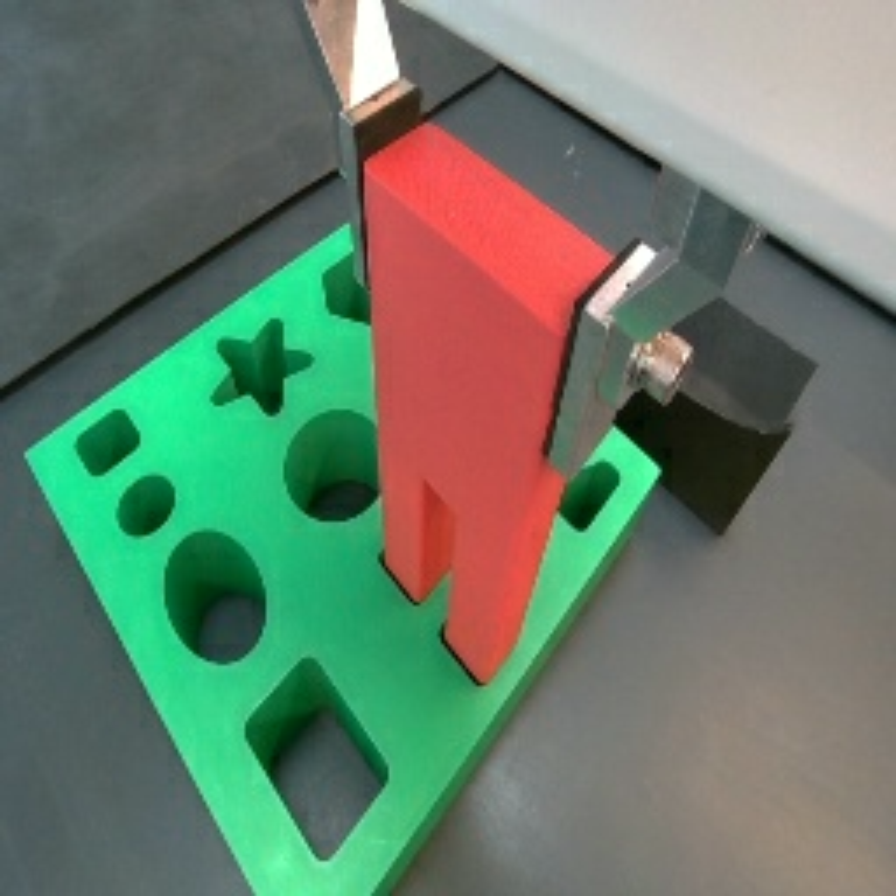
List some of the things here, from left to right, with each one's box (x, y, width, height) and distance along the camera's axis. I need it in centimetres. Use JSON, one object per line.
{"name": "green shape sorter board", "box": [28, 228, 630, 668], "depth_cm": 26.2}
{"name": "black block", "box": [616, 301, 200, 231], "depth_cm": 28.7}

